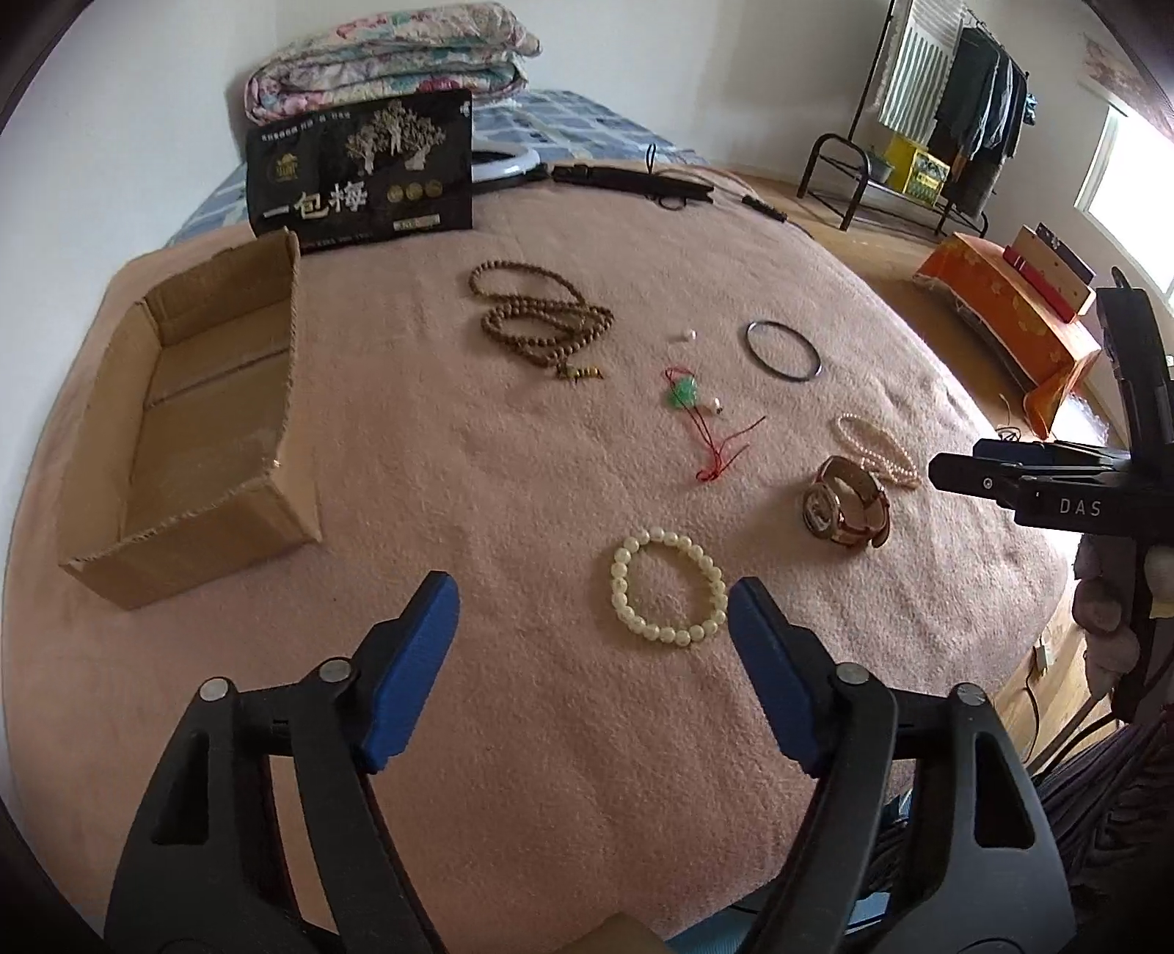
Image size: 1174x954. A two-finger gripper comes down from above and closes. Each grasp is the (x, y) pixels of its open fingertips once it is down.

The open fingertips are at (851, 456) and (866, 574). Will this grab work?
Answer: Yes

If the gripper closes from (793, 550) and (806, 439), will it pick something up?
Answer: No

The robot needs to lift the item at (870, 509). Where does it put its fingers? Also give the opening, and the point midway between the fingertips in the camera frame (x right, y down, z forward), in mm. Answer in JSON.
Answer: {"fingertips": [[803, 460], [889, 559]], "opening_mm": 85, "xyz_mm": [160, 29, 247]}

